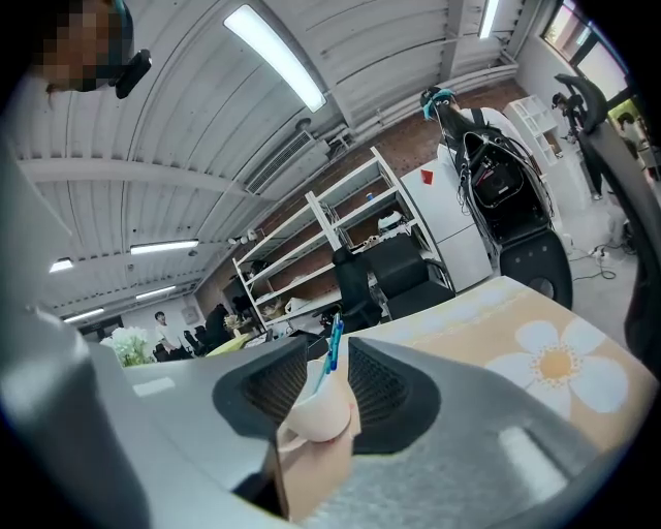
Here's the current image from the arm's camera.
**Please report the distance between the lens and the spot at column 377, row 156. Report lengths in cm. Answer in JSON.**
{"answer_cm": 153.2}

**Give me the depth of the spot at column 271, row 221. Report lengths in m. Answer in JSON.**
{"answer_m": 3.044}

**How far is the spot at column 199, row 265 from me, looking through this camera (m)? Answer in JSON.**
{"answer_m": 3.904}

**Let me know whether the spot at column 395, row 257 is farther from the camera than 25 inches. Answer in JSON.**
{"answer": true}

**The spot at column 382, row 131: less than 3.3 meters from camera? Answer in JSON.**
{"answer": true}

